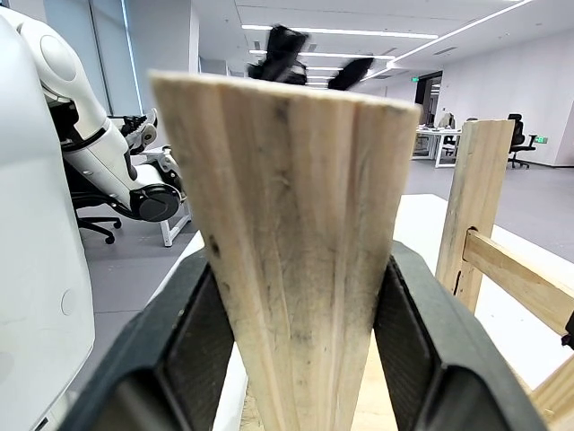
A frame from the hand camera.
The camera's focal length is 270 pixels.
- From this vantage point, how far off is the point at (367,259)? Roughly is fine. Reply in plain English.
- 7 centimetres, roughly.
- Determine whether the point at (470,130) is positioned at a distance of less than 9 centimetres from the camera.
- Nope
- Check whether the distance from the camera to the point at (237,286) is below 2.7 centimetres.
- Nope
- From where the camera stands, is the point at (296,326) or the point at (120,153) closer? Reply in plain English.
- Looks like the point at (296,326).
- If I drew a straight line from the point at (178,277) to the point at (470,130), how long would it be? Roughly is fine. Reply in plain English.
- About 20 centimetres apart.
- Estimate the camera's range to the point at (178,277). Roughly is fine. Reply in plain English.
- Its depth is about 6 centimetres.
